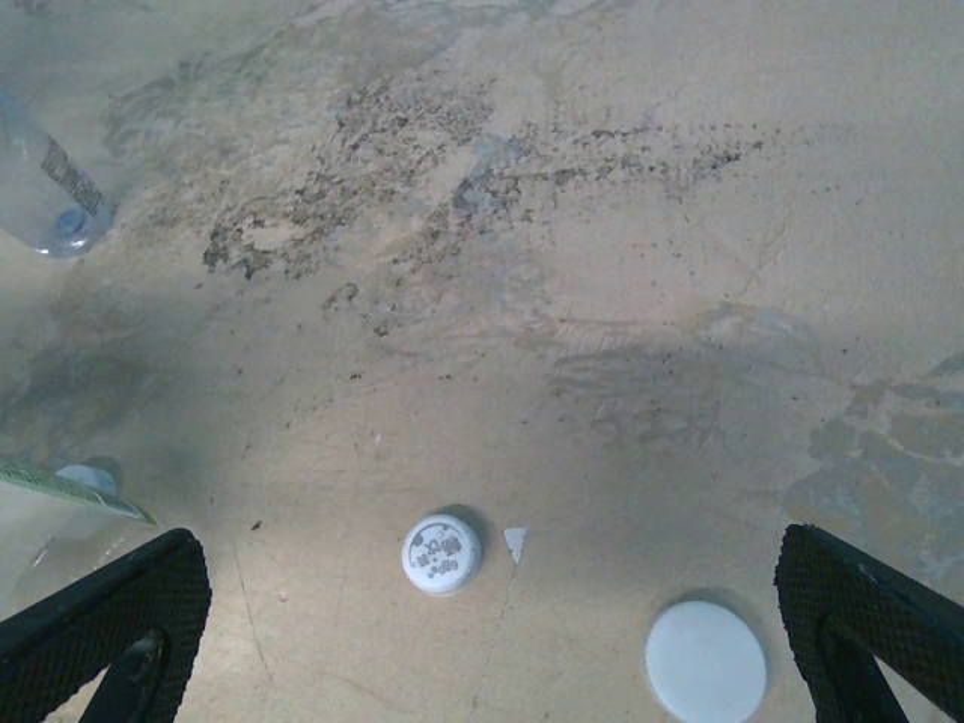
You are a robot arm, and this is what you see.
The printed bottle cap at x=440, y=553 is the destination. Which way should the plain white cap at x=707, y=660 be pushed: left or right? left
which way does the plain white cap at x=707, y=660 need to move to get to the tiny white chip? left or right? left
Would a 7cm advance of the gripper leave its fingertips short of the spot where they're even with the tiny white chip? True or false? true
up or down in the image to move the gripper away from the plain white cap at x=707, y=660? up
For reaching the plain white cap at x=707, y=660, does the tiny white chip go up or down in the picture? down
